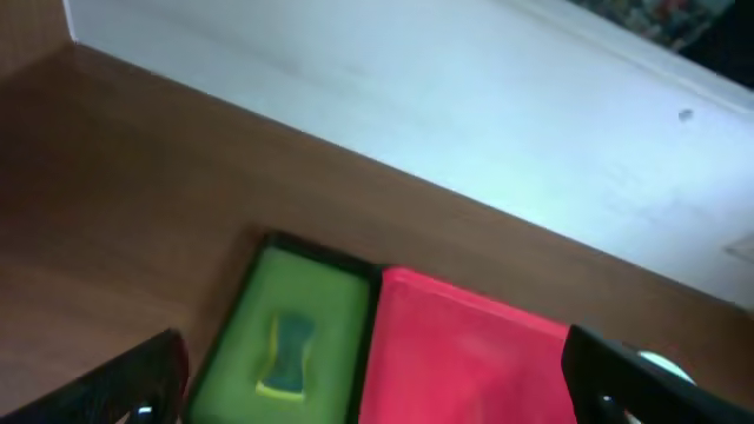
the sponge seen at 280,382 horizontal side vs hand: Left.
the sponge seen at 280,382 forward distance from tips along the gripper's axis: 25 centimeters.
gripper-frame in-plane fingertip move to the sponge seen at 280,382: 11 centimeters to the left, 31 centimeters down.
